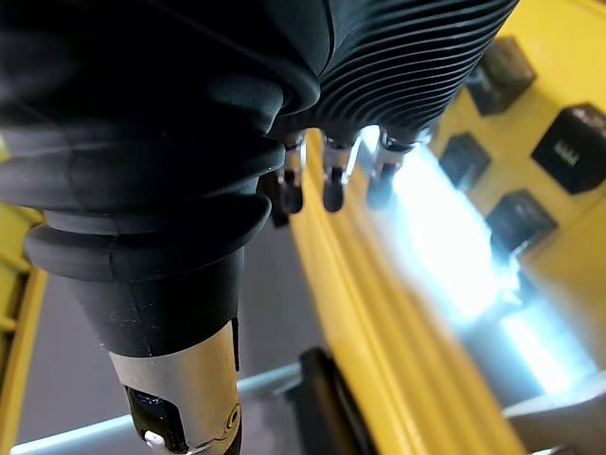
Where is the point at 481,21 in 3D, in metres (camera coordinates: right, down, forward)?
(0.047, -0.054, 0.071)

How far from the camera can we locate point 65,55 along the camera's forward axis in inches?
1.53

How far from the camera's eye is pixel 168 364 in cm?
7.8

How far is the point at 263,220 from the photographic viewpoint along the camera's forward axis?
73mm

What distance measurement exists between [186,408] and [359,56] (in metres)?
0.113

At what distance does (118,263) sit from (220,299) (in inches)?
1.04

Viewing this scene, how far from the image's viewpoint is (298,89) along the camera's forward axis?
0.219 feet

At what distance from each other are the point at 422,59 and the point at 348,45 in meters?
0.023

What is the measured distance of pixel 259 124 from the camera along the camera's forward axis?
0.065 meters

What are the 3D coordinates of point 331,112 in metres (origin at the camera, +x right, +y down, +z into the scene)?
(0.013, -0.044, 0.100)

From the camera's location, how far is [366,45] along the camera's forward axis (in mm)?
72

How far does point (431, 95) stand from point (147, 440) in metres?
0.144

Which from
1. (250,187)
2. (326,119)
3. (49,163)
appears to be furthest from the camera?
(326,119)

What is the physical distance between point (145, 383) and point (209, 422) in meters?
0.030

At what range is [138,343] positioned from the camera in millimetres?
72

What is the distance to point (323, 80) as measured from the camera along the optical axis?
0.083 metres

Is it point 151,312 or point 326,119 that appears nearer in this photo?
point 151,312

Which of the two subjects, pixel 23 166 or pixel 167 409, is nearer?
pixel 23 166

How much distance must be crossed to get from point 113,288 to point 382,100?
9.5 cm

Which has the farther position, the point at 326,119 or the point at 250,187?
the point at 326,119

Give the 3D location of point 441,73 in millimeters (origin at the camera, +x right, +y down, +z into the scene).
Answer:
(43, -48, 84)

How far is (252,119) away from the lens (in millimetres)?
62

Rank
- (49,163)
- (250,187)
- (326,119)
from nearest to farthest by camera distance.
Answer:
(49,163), (250,187), (326,119)
